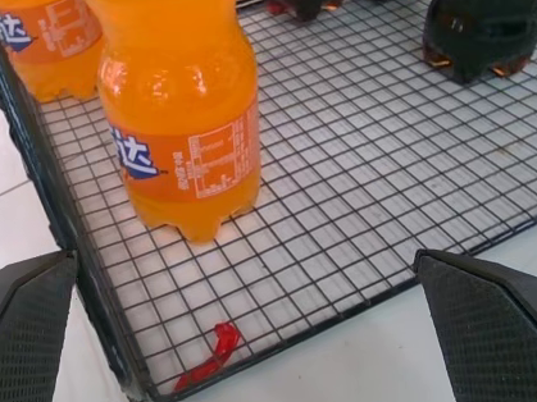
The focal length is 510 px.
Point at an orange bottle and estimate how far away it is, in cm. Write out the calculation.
Location: (174, 88)
Edges: (98, 80), (256, 68)
Size in the image = √((256 - 98)² + (80 - 68)²) = 158 px
Physical size ≈ 5.9 cm
Distance = focal length · physical size / size in the image = 510 · 5.9 / 158 = 19.0 cm
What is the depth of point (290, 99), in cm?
29.9
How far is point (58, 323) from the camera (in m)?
0.09
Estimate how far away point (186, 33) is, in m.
0.17
